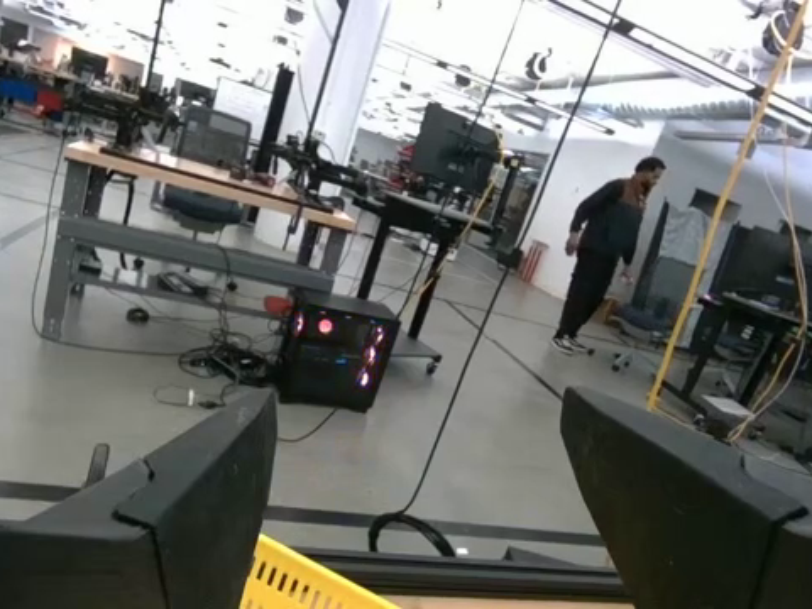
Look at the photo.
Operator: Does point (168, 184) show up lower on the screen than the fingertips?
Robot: no
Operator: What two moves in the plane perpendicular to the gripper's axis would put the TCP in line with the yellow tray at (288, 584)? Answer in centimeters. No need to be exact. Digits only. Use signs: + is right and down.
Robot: (-6, 20)
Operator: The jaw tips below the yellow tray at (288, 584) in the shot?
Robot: no
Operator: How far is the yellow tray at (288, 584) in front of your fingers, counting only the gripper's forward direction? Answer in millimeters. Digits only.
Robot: 143
